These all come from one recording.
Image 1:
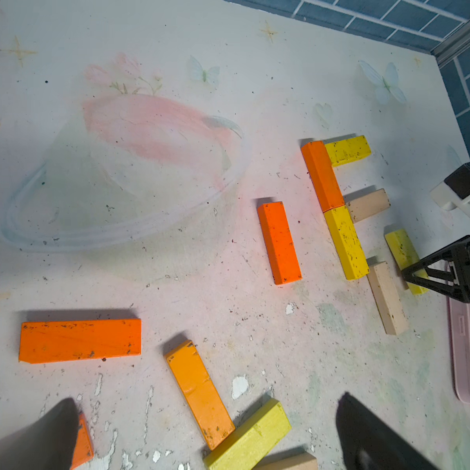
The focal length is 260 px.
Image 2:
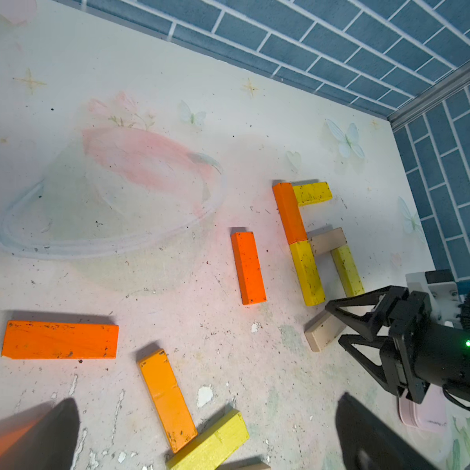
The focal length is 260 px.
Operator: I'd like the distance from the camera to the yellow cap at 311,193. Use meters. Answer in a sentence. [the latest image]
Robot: The scene depth at the yellow cap at 311,193 is 0.43 metres.
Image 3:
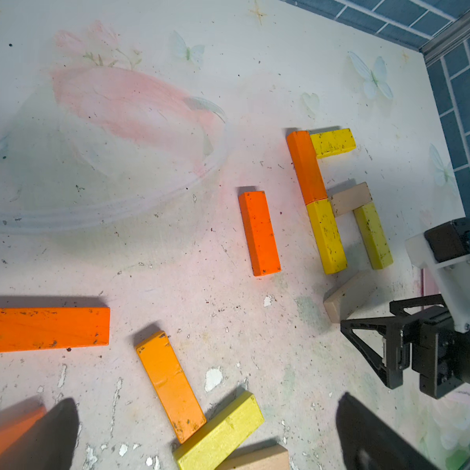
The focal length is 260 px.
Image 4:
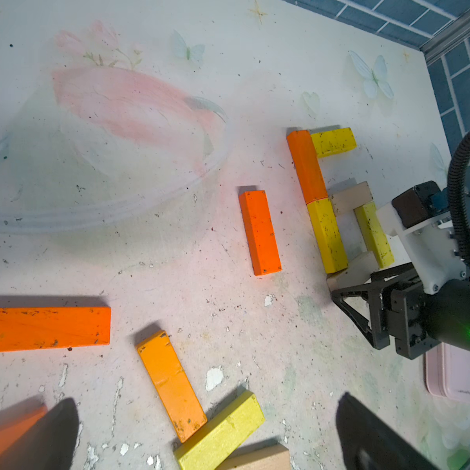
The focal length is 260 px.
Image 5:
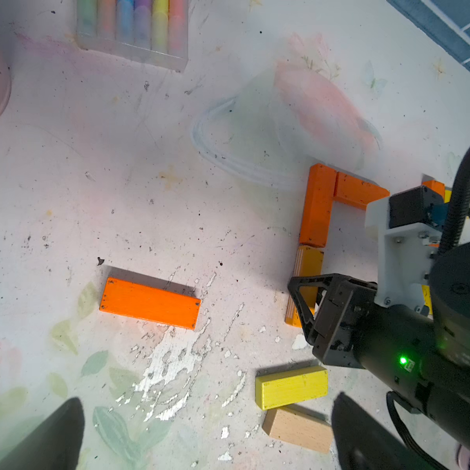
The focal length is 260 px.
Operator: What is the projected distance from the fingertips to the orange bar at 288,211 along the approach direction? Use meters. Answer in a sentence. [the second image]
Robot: In the gripper's forward direction, the gap from the tips to the orange bar at 288,211 measures 0.31 metres.
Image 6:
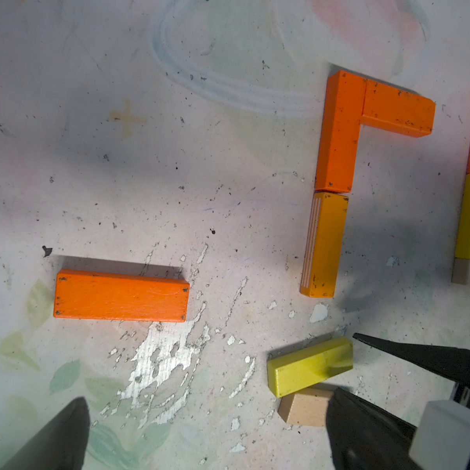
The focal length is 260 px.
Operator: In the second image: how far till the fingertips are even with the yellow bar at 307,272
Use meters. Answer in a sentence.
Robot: Only counting the approach direction, the yellow bar at 307,272 is forward of the fingertip plane by 0.26 metres.
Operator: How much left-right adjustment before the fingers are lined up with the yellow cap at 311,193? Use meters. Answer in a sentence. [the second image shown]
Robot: To be in line with the yellow cap at 311,193, the fingertips should slide 0.17 metres to the right.
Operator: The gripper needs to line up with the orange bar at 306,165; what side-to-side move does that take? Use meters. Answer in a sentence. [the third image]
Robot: Laterally, the orange bar at 306,165 lies away from the gripper tips by 0.13 metres to the right.
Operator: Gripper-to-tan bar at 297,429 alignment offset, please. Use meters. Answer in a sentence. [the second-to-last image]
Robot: To face the tan bar at 297,429 head-on, the hand should translate 0.10 metres to the right and 0.21 metres down.
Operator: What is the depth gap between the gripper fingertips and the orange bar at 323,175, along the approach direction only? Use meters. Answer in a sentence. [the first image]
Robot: Along where the gripper points, the separation between its tips and the orange bar at 323,175 is 0.29 metres.
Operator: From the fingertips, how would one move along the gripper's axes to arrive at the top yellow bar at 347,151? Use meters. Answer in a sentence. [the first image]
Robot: In the end effector's own frame, reaching the top yellow bar at 347,151 takes a move of 0.20 metres to the right, 0.04 metres up and 0.33 metres forward.
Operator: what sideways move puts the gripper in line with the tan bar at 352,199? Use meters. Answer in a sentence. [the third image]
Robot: The left-right offset of the tan bar at 352,199 with respect to the end effector is 0.20 metres to the right.
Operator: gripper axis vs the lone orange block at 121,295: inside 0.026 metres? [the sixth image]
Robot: no
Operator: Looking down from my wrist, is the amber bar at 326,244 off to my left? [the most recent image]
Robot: no
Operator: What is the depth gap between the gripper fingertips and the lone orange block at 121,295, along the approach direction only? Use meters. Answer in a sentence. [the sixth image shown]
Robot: Depth-wise, along the approach, the lone orange block at 121,295 lies in front of the fingers by 0.09 metres.
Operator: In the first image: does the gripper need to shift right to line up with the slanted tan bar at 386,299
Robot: yes
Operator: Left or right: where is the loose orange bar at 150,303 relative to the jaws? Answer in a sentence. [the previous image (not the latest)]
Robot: To center on the loose orange bar at 150,303, the arm must translate left.
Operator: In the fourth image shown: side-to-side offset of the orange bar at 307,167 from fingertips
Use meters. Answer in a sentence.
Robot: In the left-right direction, the orange bar at 307,167 is displaced from the claw by 0.13 metres to the right.
